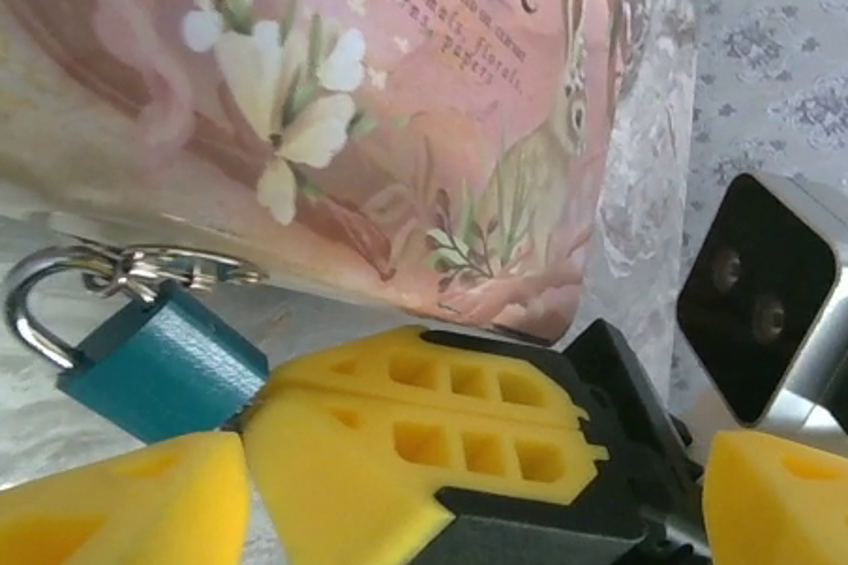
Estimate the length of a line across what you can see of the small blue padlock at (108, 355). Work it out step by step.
Actual size ≈ 2.4 cm
Edge pixels: (66, 393), (186, 288)
Size in the image = √((186 - 66)² + (393 - 288)²) = 159 px
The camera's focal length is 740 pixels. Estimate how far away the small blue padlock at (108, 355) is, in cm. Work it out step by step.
Depth = focal length × actual size / size in the image = 740 × 2.4 / 159 = 11.2 cm
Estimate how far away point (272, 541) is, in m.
0.231
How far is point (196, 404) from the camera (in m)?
0.122
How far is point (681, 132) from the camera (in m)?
0.585
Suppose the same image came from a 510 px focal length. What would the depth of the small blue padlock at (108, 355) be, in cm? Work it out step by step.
Depth = focal length × actual size / size in the image = 510 × 2.4 / 159 = 7.7 cm
